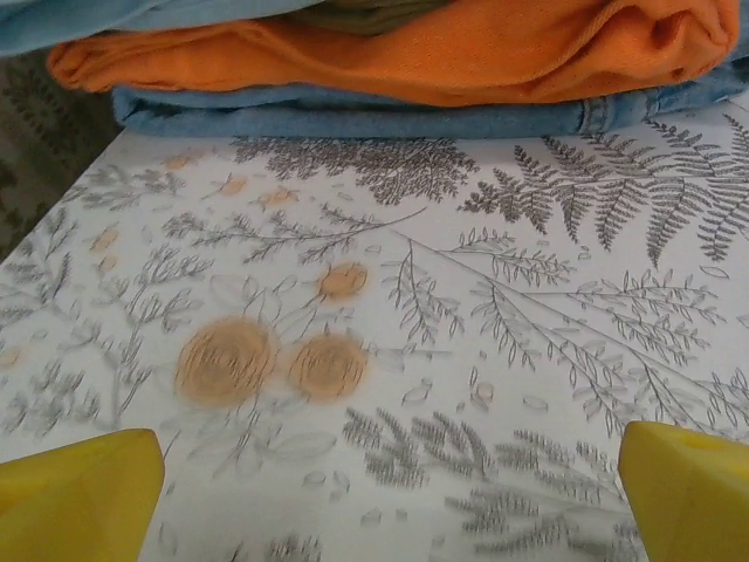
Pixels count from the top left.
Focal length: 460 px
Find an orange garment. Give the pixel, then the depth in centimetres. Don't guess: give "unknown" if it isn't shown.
409,54, 18.6 centimeters
